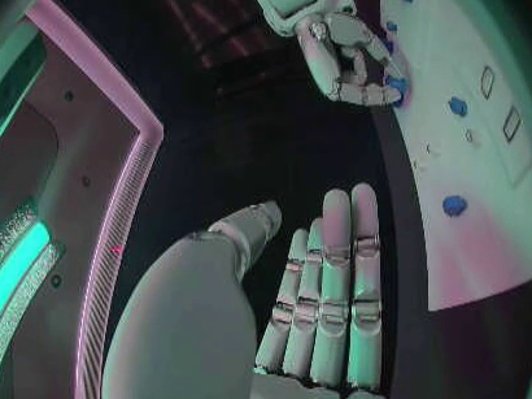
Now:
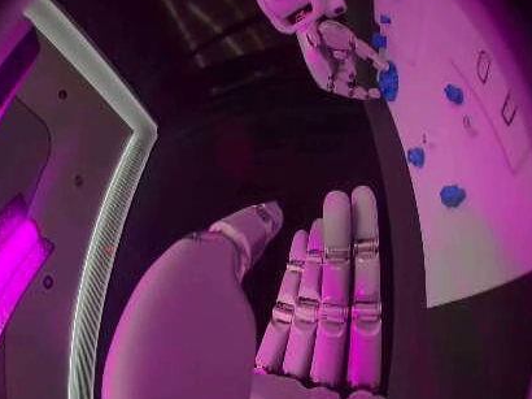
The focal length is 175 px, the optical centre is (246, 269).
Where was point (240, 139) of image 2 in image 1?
[247, 141]
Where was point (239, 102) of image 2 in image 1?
[245, 103]
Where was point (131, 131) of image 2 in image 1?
[138, 132]
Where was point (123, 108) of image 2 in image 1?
[130, 109]
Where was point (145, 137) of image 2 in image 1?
[152, 137]
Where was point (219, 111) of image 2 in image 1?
[226, 112]
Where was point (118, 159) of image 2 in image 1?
[125, 159]
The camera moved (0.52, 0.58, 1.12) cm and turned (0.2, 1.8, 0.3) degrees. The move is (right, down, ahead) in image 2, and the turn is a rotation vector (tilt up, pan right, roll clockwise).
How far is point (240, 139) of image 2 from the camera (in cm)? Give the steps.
In image 1: (247, 141)
Lens distortion: too large to triangulate
Depth by eye ≈ 95.5 cm
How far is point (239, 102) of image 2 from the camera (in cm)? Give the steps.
In image 1: (245, 103)
Lens distortion: too large to triangulate
Depth by eye ≈ 108.1 cm
